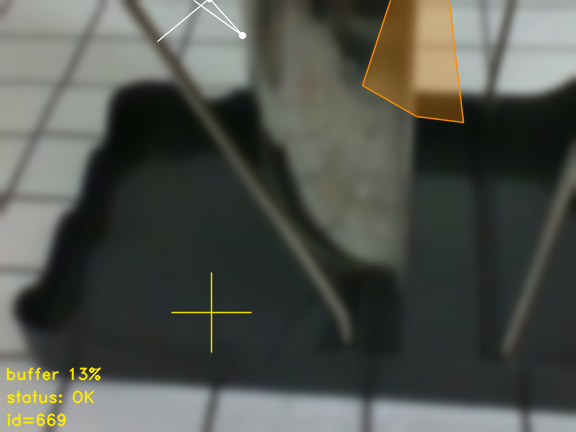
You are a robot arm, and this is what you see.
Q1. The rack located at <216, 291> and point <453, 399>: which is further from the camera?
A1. The rack located at <216, 291>

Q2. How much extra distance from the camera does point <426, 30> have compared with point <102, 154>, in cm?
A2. Around 8.6 cm

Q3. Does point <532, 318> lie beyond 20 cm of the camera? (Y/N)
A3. Y

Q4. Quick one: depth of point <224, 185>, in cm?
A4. Around 39.8 cm

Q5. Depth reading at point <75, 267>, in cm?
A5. Around 36.0 cm

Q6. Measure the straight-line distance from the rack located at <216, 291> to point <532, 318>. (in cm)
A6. Around 11.3 cm

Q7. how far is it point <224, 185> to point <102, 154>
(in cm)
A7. Around 5.1 cm

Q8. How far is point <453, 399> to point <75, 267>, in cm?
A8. Around 14.7 cm

